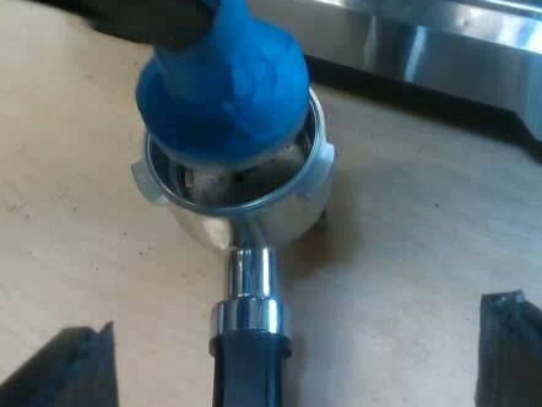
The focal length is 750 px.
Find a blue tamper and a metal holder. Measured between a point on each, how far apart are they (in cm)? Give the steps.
Blue tamper: pixel (226, 97), depth ≈ 19.7 cm
Metal holder: pixel (237, 211), depth ≈ 22.4 cm
Gap across the image ≈ 3.1 cm
Depth gap = 22.4 − 19.7 = 2.7 cm
Straight-line distance = √(gap across the image² + depth gap²) = √(3.1² + 2.7²) = 4.1 cm
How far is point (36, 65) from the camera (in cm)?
37.4
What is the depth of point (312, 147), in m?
0.232
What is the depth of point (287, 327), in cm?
23.5
